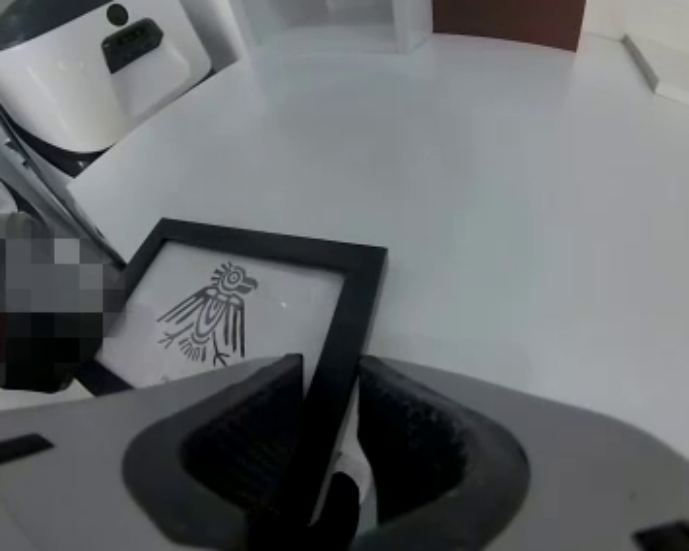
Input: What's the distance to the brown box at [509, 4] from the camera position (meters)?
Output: About 0.236 meters.
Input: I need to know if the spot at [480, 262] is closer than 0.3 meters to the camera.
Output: Yes.
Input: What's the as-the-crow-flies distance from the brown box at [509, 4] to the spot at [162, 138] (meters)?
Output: The distance is about 0.460 meters.
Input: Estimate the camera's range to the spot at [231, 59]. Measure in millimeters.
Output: I'd say 724 millimeters.
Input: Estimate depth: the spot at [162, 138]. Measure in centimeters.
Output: About 28.4 centimeters from the camera.
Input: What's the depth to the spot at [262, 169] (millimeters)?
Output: Roughly 218 millimeters.
